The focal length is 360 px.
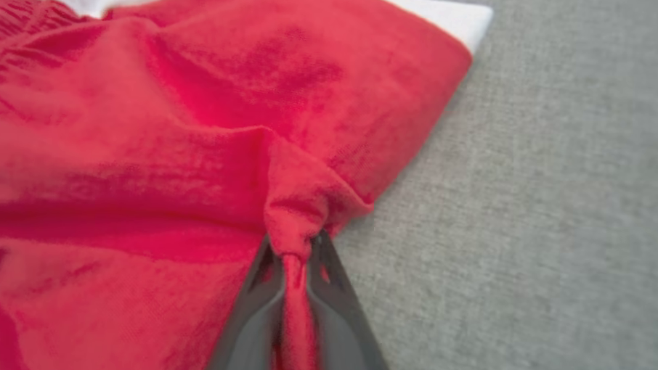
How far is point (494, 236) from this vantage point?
10.4cm

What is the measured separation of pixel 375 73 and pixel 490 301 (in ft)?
0.248

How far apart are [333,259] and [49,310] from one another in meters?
0.095

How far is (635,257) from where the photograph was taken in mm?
98

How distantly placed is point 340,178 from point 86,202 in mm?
86

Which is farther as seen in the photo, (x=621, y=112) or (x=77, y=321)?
(x=621, y=112)

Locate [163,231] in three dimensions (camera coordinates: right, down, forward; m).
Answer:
(-0.056, 0.016, 0.115)

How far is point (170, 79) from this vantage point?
0.449 feet

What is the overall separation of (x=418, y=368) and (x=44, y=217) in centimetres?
13.1

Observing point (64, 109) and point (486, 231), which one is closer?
point (486, 231)

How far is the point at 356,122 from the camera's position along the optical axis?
0.376 ft

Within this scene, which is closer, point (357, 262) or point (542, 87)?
point (357, 262)

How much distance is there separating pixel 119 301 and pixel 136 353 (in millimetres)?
18

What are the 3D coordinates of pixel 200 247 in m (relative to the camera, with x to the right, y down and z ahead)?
(-0.042, 0.020, 0.112)

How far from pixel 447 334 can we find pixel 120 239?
4.17 inches

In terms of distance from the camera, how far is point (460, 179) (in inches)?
4.51

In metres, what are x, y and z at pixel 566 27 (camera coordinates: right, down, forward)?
(0.088, -0.058, 0.146)

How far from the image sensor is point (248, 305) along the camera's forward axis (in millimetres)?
74

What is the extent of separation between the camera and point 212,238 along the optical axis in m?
0.113

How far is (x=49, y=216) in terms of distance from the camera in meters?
0.115

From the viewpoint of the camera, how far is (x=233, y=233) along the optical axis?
0.371 ft
